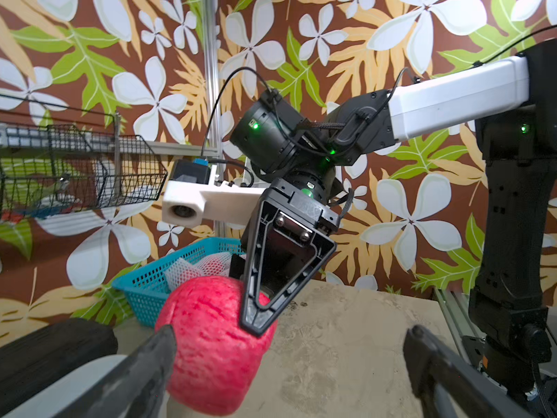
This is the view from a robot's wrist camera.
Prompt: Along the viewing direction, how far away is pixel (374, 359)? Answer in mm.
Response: 430 millimetres.

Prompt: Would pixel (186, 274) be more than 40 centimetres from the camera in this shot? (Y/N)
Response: Y.

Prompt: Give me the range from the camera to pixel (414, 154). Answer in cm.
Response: 61.4 centimetres.

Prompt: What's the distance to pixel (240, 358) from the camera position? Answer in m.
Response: 0.127 metres.

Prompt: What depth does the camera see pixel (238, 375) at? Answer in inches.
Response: 5.0 inches.

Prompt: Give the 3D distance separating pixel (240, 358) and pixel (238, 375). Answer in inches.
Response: 0.3 inches.

